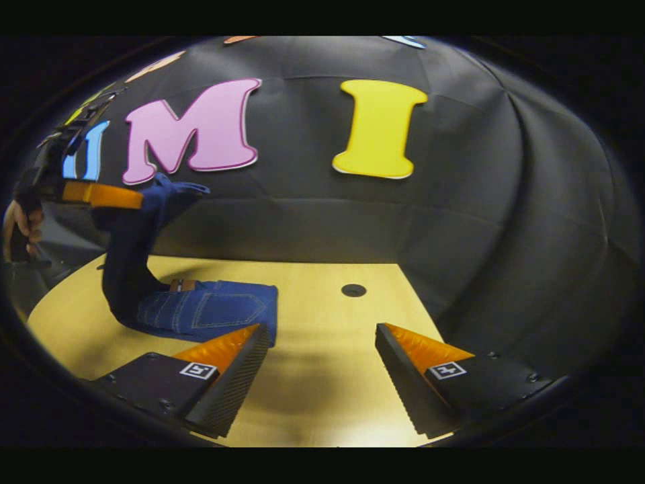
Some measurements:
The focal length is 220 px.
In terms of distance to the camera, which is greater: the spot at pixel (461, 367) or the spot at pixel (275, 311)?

The spot at pixel (275, 311).

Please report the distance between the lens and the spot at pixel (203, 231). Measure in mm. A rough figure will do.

514 millimetres.

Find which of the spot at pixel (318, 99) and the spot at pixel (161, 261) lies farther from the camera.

The spot at pixel (161, 261).

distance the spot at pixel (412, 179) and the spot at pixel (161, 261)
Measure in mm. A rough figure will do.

777 millimetres.

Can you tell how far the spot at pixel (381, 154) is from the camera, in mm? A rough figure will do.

403 millimetres.

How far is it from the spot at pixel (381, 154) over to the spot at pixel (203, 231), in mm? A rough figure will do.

488 millimetres.

